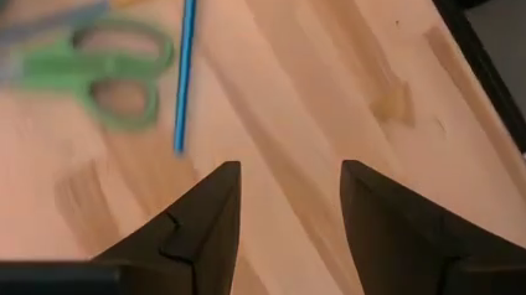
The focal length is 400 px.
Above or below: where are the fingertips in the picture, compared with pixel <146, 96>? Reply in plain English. The fingertips appear below pixel <146, 96> in the picture.
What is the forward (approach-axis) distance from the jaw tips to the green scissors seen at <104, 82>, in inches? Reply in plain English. The approach-axis offset between the TCP and the green scissors seen at <104, 82> is 6.3 in.
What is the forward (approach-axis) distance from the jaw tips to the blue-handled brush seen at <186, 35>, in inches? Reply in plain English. The approach-axis offset between the TCP and the blue-handled brush seen at <186, 35> is 7.2 in.
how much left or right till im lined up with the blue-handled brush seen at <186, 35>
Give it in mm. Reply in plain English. To line the gripper up with the blue-handled brush seen at <186, 35>, it needs to move 59 mm left.
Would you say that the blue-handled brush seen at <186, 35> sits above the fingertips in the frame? Yes.
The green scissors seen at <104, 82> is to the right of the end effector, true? No.
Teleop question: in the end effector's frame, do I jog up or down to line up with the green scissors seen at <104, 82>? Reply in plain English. In the end effector's frame, pointing straight at the green scissors seen at <104, 82> requires the gripper to move down.
